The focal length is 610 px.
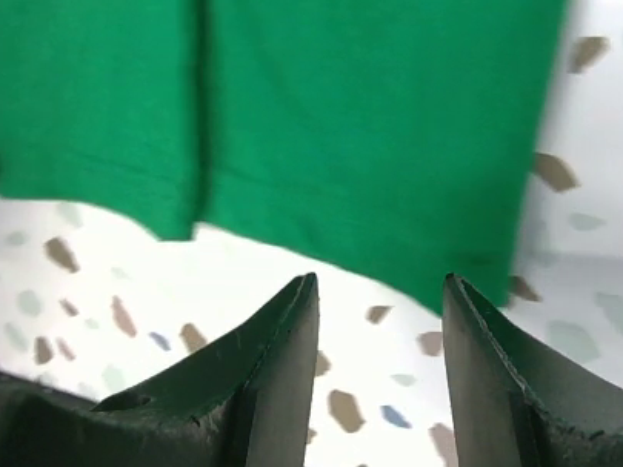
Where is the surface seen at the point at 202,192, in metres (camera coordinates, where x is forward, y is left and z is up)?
(0.212, 0.037, 0.014)

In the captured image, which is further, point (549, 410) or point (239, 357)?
point (239, 357)

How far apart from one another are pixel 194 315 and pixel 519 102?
159 mm

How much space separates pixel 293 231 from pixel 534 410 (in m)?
0.14

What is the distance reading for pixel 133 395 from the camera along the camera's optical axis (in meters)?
0.08

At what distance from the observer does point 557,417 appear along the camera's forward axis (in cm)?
6.1

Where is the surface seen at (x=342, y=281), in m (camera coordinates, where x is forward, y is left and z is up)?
(0.205, -0.011, -0.016)

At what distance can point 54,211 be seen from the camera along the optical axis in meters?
0.28

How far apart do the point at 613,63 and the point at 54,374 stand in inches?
11.82

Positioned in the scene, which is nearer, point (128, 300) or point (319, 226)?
point (319, 226)

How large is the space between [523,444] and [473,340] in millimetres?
37

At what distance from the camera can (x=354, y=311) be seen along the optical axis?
8.14 inches

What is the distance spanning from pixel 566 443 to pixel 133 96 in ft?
0.64

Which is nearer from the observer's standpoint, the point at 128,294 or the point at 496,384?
the point at 496,384

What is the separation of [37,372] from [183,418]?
0.30m

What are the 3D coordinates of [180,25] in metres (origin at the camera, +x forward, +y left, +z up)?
(0.189, 0.040, 0.064)

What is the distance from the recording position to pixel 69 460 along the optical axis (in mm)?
42

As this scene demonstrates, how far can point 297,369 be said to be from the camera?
11.4 centimetres

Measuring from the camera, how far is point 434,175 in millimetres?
165

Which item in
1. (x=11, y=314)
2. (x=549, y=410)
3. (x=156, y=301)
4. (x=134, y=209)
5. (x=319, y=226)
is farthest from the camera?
(x=11, y=314)

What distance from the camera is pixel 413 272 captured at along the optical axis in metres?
0.18

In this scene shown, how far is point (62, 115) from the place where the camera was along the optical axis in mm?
234

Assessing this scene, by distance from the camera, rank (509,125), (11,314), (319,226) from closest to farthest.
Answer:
(509,125) < (319,226) < (11,314)
